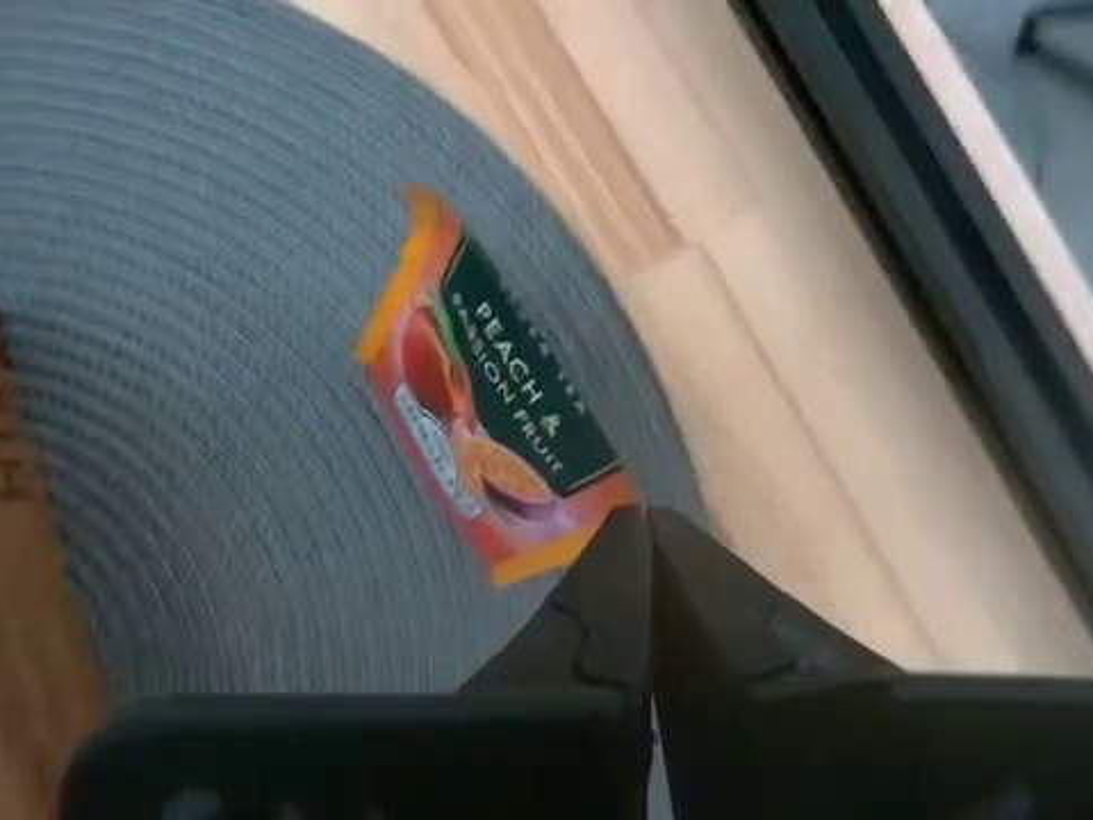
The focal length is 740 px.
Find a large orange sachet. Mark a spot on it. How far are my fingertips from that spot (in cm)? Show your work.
Where the fingertips would meet: at (646, 541), depth ≈ 10.9 cm
Large orange sachet: at (513, 454), depth ≈ 16.9 cm
Ahead = object depth − fingertip depth = 16.9 − 10.9 = 6.0 cm
Right of the fingertips ≈ -2.5 cm
Down from the fingertips ≈ -1.0 cm
Straight-line distance = √(ahead² + right² + down²) = √(6.0² + (-2.5)² + (-1.0)²) = 6.6 cm
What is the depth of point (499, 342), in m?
0.169
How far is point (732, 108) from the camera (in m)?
0.175
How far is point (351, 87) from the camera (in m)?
0.176
